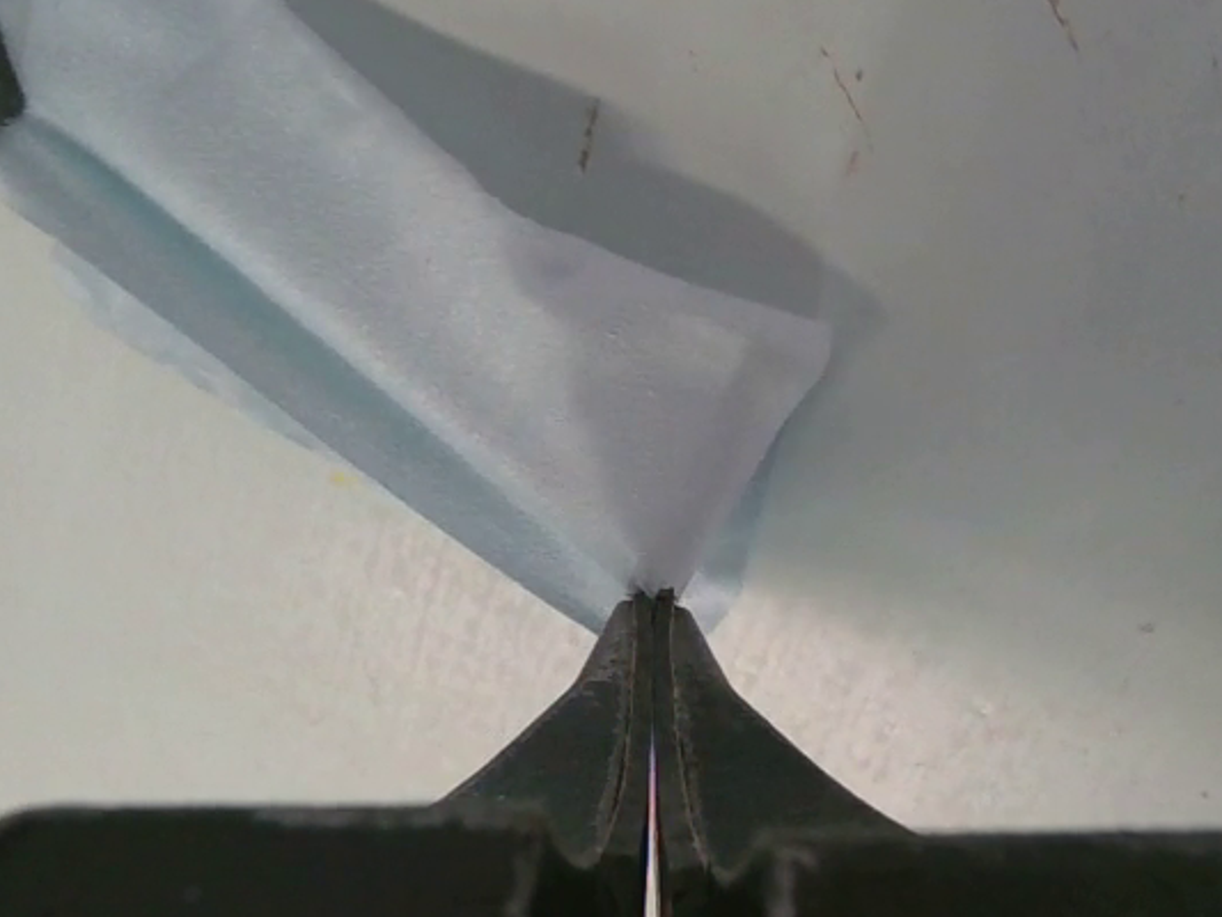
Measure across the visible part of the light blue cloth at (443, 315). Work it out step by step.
Actual size ≈ 13.4 cm
Edge pixels: (10, 50), (743, 499)
Apparent size = sqrt((743 - 10)^2 + (499 - 50)^2) = 860 px
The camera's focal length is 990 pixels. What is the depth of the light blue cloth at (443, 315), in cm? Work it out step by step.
Distance = focal length * actual size / apparent size = 990 * 13.4 / 860 = 15.4 cm
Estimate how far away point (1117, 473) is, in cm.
14.9
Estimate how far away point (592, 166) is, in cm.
15.3
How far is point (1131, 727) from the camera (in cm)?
16.1
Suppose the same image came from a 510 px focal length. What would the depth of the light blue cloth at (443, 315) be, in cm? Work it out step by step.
Distance = focal length * actual size / apparent size = 510 * 13.4 / 860 = 7.9 cm
